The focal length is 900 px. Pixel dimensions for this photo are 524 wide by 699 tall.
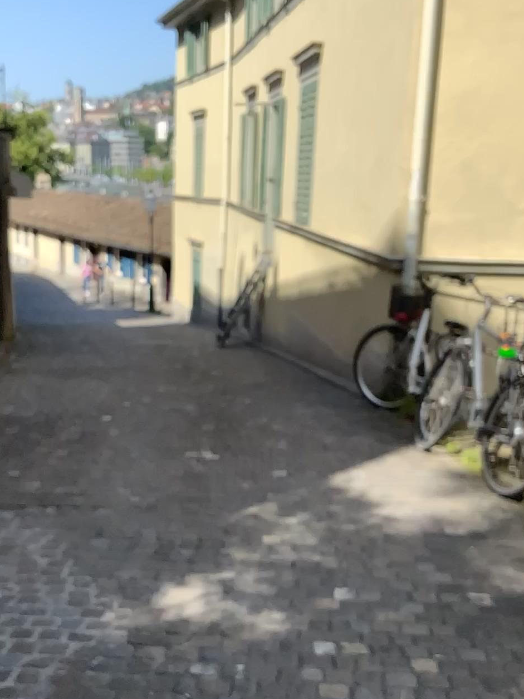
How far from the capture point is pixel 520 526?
4.39 m

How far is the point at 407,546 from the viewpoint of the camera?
4.12 meters

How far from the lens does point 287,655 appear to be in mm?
3000

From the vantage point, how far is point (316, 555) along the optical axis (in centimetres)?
401

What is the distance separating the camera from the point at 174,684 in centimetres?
278

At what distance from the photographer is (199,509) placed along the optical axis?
185 inches

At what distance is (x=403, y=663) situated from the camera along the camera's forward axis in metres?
2.94
